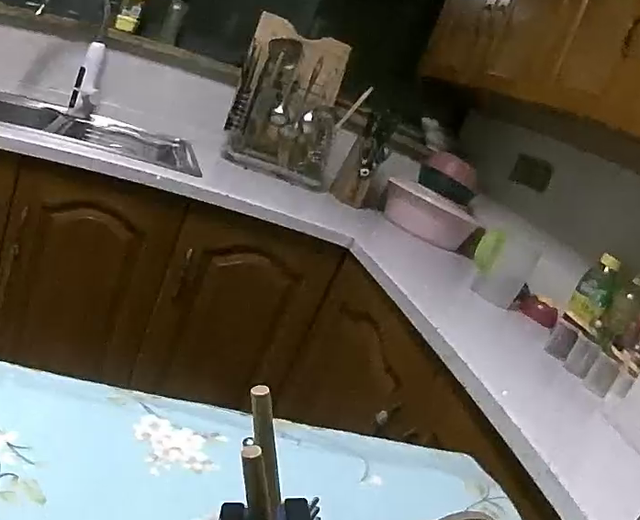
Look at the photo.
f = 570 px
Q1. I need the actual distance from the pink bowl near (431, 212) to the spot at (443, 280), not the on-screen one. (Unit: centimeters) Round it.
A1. About 37 centimeters.

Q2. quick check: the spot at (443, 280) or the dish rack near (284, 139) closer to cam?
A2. The spot at (443, 280).

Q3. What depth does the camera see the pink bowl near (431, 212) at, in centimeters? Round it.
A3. About 159 centimeters.

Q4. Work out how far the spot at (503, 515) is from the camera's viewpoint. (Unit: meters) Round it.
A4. About 0.55 meters.

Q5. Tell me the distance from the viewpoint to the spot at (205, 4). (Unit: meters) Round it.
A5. About 1.62 meters.

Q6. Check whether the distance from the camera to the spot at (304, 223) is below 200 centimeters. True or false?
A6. True.

